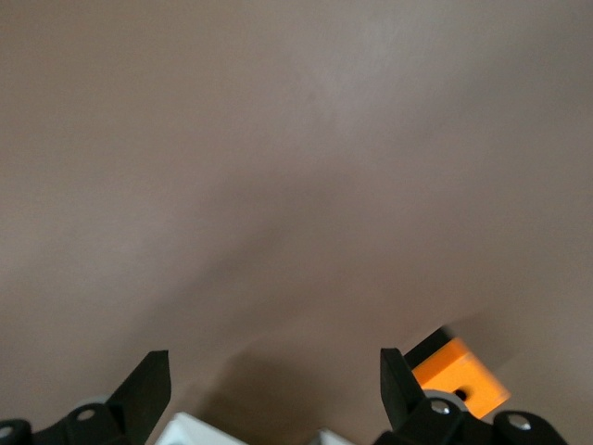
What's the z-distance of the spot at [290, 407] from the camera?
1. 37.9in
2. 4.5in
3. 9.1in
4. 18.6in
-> 4
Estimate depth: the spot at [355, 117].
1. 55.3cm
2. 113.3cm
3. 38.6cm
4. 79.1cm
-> 3
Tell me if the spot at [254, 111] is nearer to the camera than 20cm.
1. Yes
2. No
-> 2
